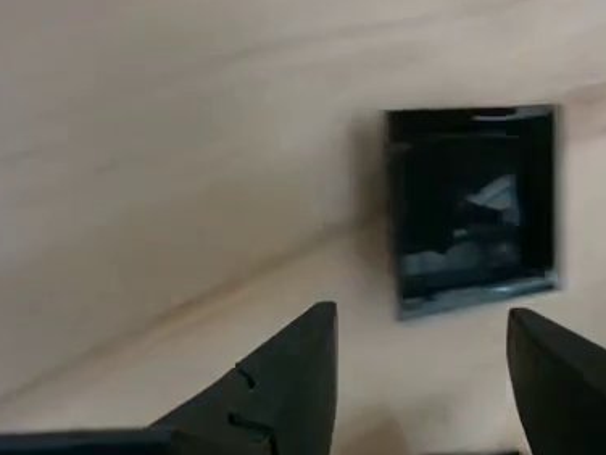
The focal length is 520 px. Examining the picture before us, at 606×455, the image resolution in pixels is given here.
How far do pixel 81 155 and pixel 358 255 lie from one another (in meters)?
0.082

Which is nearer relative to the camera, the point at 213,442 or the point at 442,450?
the point at 213,442

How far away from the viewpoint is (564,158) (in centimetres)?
17.9

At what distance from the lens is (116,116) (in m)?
0.144

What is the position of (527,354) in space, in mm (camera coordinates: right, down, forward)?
(40, 23, 87)

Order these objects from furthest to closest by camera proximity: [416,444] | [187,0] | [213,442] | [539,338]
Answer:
[416,444]
[187,0]
[539,338]
[213,442]

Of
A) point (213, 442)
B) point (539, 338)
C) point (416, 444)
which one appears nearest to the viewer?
point (213, 442)

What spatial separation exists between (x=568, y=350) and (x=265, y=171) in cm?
10.0

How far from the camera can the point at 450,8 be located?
0.162 meters

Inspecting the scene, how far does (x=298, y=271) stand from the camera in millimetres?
161

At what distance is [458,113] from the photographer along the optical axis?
0.509ft

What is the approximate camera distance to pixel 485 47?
16.6cm

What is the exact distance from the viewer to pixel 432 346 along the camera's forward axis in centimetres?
17.6

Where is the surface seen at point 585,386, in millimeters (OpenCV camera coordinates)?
(40, 22, 68)

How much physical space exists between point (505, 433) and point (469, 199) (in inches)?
3.72

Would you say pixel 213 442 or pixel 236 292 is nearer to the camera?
pixel 213 442

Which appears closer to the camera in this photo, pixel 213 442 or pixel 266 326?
pixel 213 442

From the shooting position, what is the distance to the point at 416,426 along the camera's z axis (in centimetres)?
17.8

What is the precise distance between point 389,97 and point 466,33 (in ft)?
0.114

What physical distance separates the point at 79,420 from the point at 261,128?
9.5cm

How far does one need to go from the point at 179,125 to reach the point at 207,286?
0.046m

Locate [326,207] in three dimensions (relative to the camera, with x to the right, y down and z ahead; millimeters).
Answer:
(8, -6, 160)

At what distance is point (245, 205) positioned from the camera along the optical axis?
0.155 metres
